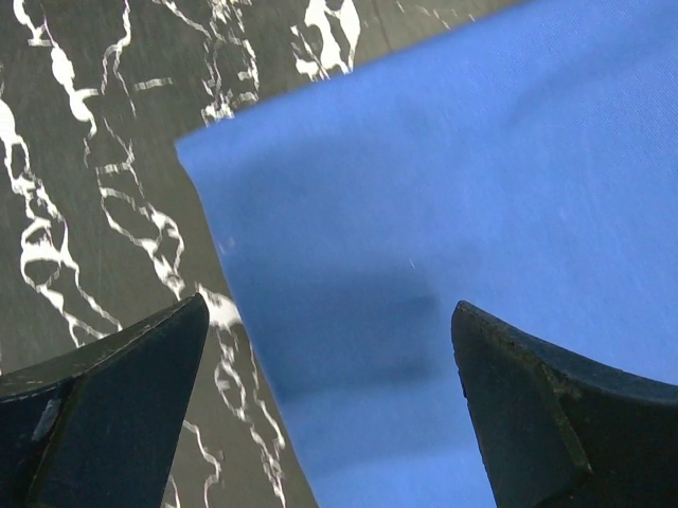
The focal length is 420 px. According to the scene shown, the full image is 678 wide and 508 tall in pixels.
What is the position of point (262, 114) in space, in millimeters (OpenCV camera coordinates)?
(-27, -55, 162)

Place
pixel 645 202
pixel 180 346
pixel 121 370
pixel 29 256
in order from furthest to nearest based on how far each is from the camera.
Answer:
pixel 29 256
pixel 645 202
pixel 180 346
pixel 121 370

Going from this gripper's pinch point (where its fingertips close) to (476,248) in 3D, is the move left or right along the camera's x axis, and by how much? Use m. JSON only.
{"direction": "right", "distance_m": 0.058}

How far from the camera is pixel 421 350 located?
16.9 centimetres

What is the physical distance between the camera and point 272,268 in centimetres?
17.0

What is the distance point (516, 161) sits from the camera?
15.4cm

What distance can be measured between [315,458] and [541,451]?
0.393 ft

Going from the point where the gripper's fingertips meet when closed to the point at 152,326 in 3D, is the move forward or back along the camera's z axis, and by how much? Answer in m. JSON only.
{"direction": "back", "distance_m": 0.037}

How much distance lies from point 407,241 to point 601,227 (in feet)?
0.24

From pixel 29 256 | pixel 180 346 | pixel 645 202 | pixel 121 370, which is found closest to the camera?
pixel 121 370

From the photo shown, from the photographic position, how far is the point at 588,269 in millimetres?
158

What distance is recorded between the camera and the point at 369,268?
16.6 cm

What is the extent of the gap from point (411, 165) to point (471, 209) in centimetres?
2.8

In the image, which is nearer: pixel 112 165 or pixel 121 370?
pixel 121 370

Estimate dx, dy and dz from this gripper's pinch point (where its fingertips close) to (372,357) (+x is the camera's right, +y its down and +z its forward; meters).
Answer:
(0.019, 0.023, 0.022)

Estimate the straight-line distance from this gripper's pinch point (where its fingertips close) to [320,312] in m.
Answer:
0.02

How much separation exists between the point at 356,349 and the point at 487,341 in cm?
6.9

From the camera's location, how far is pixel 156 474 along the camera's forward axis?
10.9cm

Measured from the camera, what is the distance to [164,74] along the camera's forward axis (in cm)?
16.2

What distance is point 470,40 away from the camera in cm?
15.0

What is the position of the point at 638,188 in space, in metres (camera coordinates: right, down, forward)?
(0.113, -0.025, 0.152)

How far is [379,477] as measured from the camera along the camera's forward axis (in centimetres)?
17.9

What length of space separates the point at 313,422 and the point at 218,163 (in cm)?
11.6

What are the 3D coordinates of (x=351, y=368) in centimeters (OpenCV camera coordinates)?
(0.8, 4.7, 17.3)

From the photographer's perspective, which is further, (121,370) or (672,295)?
(672,295)

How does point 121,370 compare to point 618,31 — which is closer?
point 121,370
